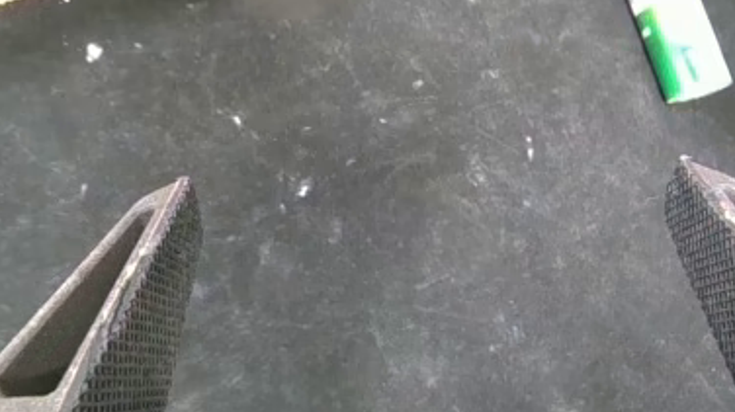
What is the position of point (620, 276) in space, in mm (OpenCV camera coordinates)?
(108, 30, 265)

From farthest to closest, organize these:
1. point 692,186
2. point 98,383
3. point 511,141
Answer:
point 511,141 > point 692,186 > point 98,383

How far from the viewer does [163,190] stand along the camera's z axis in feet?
0.380

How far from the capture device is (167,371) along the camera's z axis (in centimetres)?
10.4

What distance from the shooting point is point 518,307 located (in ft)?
0.817

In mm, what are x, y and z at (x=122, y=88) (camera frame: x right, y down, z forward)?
(-89, -42, 231)

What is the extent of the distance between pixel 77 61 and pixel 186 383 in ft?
0.397

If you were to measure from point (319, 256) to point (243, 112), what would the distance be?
2.43 inches

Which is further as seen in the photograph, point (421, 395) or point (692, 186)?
point (421, 395)

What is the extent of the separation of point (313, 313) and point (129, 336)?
13.9cm

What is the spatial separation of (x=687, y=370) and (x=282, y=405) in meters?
0.171

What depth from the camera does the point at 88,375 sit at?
0.258 feet

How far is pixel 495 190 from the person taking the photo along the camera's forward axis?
0.260 m

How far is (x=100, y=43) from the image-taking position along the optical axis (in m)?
0.233

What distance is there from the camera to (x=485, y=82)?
272mm

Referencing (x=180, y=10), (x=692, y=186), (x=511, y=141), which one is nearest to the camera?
(x=692, y=186)

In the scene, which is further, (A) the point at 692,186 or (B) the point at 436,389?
(B) the point at 436,389

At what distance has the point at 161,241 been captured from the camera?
103 mm

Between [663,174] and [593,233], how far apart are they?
5.1 centimetres

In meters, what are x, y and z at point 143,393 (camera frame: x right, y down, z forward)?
(-0.033, 0.028, 0.094)

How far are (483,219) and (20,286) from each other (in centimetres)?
16.8

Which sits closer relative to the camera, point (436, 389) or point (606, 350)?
point (436, 389)

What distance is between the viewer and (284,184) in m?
0.237
